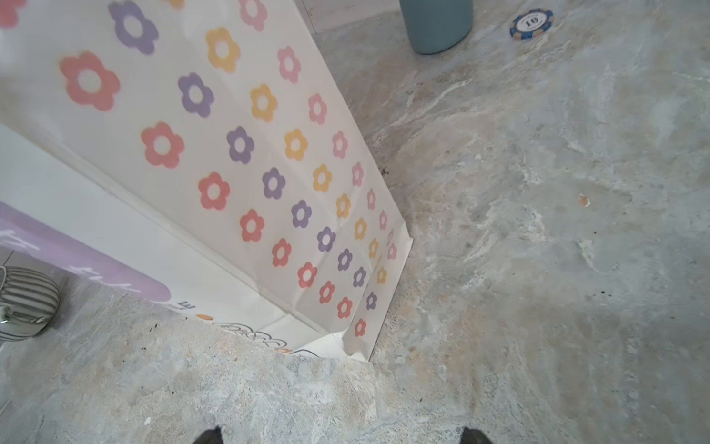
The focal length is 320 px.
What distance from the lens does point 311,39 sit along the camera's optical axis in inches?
6.72

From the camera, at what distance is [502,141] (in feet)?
1.05

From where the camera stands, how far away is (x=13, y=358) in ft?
1.52

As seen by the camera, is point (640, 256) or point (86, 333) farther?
point (86, 333)

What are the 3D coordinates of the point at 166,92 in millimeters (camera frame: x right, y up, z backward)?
(-66, 41, -114)

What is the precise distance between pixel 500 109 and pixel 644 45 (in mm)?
118

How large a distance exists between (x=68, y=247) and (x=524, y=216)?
0.29m

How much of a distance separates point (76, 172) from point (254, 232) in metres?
0.07

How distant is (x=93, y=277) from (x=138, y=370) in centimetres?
31.5

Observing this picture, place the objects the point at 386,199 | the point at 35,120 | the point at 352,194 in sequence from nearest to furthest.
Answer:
the point at 35,120, the point at 352,194, the point at 386,199

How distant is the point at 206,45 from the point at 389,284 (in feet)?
0.65

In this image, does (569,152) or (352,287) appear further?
(569,152)

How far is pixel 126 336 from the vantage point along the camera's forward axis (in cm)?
38.6

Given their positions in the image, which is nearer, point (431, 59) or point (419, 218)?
point (419, 218)

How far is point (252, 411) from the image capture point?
0.27 m

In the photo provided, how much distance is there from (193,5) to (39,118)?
0.06 m

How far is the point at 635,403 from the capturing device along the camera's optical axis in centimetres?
18.5

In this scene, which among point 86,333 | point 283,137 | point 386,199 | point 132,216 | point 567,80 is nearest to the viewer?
point 132,216

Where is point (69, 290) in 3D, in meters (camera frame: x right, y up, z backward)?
(-0.472, -0.106, -0.494)

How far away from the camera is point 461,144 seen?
0.34 metres

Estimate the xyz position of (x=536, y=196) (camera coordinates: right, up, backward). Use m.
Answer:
(0.148, 0.017, -0.276)

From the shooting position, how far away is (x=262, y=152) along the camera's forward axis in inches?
5.89

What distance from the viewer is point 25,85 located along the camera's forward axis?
8.5 centimetres
